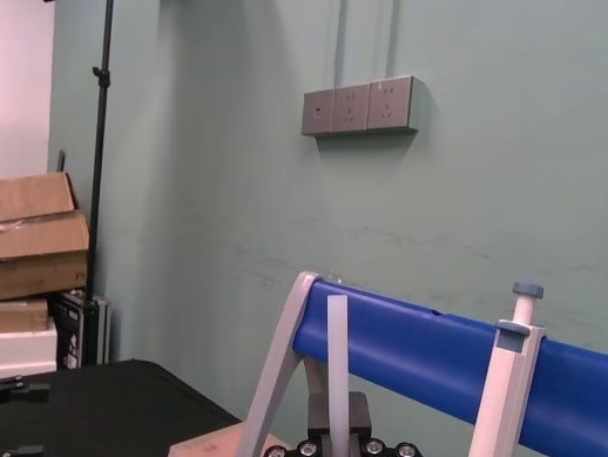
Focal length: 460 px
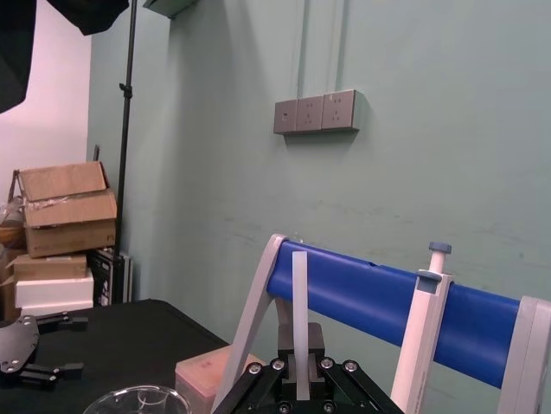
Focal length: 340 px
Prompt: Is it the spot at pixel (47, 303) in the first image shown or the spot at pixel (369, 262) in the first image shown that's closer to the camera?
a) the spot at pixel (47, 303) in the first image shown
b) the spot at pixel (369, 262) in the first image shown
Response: b)

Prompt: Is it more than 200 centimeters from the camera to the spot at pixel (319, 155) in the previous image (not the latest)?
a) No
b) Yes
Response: a)

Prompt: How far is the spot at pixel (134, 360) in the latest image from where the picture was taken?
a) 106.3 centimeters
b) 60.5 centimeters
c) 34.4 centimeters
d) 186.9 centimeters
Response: b)

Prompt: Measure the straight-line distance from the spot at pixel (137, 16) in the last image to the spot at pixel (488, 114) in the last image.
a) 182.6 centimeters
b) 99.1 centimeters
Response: a)

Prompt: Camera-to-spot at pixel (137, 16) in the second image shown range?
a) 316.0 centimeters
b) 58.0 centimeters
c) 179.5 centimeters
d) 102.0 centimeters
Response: c)

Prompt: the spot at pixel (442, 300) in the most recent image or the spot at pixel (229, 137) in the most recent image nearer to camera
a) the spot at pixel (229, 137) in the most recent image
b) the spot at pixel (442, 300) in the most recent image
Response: b)

